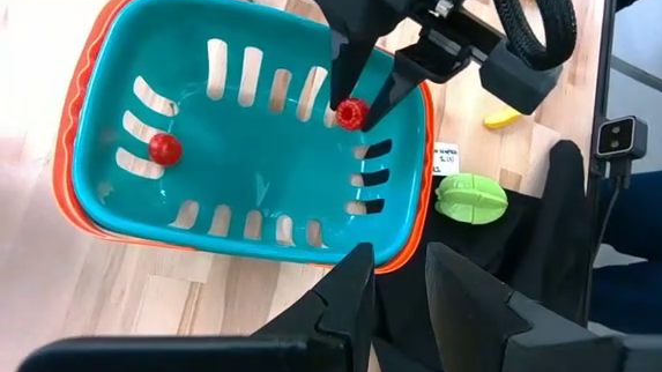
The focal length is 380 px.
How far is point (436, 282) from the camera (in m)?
0.092
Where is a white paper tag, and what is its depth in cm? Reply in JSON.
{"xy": [445, 149], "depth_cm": 40.1}
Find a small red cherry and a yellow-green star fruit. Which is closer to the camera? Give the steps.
Small red cherry: pixel (165, 147), depth ~ 29.1 cm
Yellow-green star fruit: pixel (470, 195), depth ~ 36.2 cm
Comparison: 29.1 < 36.2
Closer: small red cherry
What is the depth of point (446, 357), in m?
0.086
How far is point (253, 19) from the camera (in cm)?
25.2
